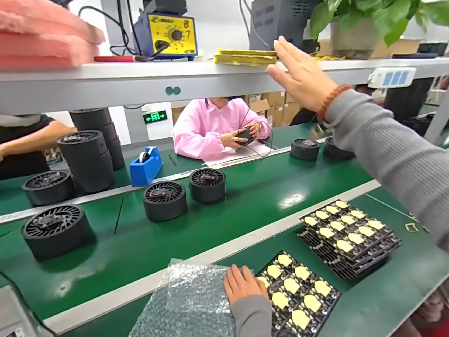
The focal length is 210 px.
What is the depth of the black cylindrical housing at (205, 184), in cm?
79.3
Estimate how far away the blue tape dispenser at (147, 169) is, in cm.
90.2
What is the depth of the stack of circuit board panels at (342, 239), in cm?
57.0
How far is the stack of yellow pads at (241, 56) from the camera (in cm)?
35.6
